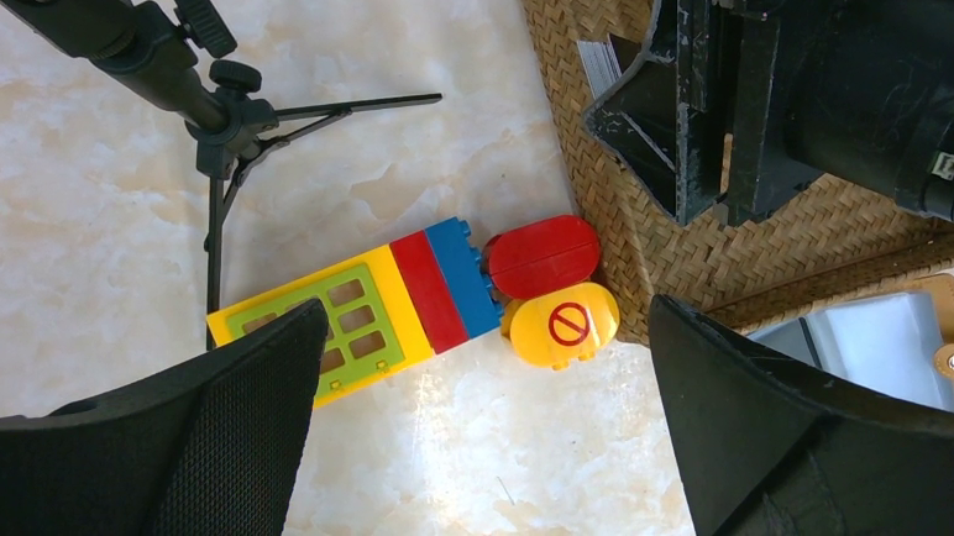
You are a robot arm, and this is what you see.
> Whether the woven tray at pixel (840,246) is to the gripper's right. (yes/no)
Yes.
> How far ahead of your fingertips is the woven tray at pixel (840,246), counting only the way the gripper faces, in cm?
About 14.7 cm along the axis.
